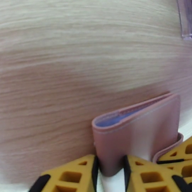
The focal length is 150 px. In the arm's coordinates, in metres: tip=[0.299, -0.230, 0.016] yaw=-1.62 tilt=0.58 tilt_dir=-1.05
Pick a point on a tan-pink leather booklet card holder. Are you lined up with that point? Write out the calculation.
Tan-pink leather booklet card holder: at (143, 128)
Going straight down, the gripper lands at: (112, 160)
Gap right in the picture ~ 0.020 m
Gap up in the picture ~ 0.021 m
Picture right, in the arm's axes = (cos(yaw), sin(yaw)) = (cos(-1.62), sin(-1.62)) = (-0.049, -0.999)
Picture up, in the arm's axes = (-sin(yaw), cos(yaw)) = (0.999, -0.049)
Move = gap right * picture right + gap up * picture up = 0.020 * (-0.049, -0.999) + 0.021 * (0.999, -0.049) = (0.020, -0.021) m
Goal = tip + move = (0.299, -0.230) + (0.020, -0.021) = (0.319, -0.251) m
Length of the move = sqrt(0.020**2 + (-0.021)**2) = 0.029 m
Lined up (within 0.02 m)? 0.029 >= 0.02, so no
